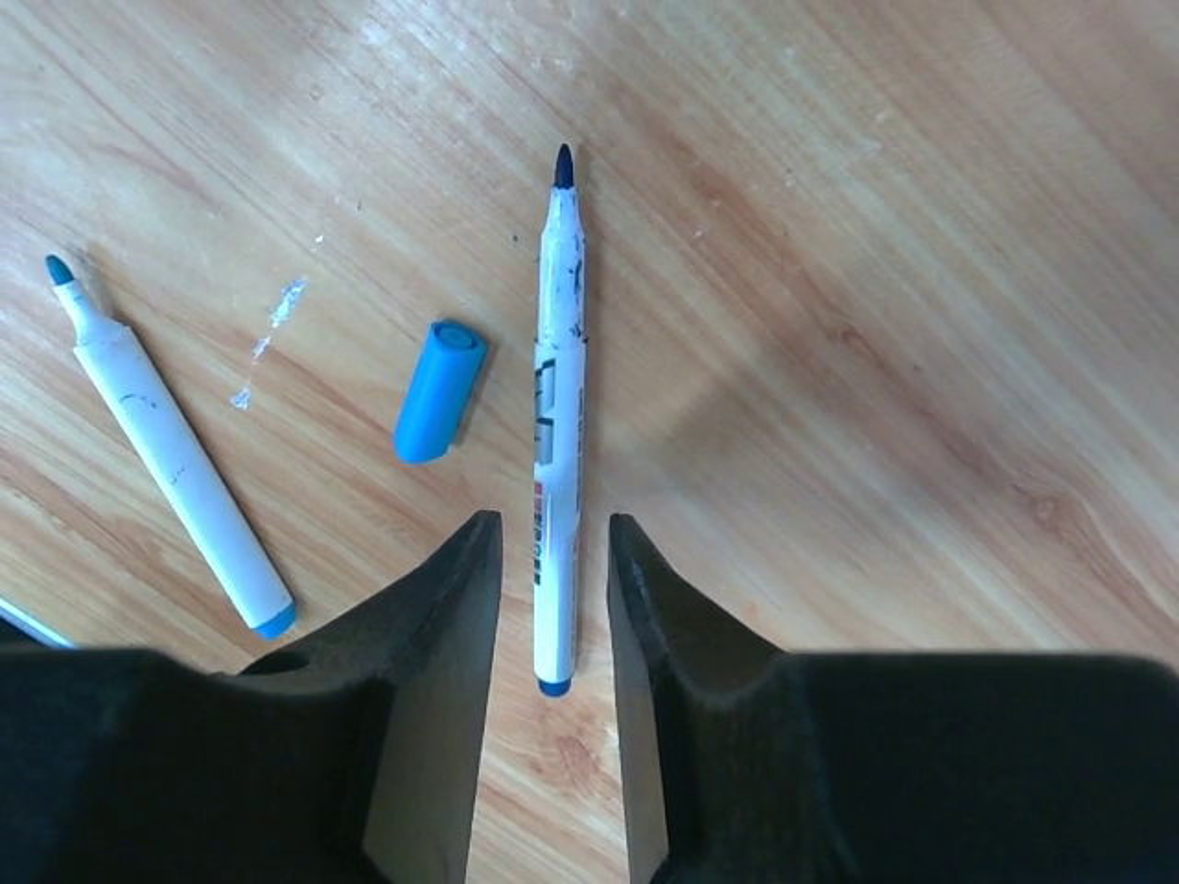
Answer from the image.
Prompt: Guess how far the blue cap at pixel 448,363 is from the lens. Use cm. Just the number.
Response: 14.4

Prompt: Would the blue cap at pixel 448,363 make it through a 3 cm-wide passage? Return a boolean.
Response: true

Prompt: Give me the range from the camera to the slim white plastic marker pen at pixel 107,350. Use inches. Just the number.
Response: 6.5

